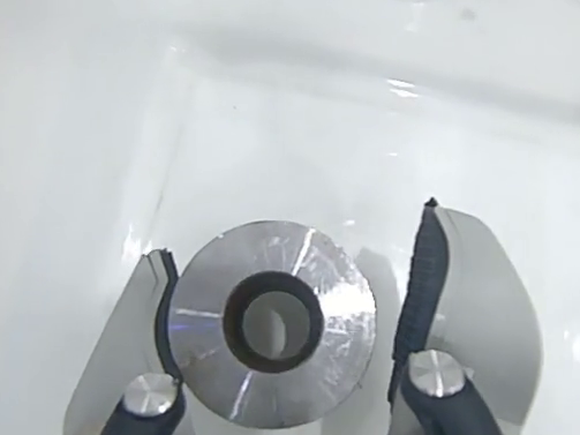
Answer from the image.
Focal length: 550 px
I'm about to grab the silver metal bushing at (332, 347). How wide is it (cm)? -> 3.8 centimetres
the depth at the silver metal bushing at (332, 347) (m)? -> 0.100 metres
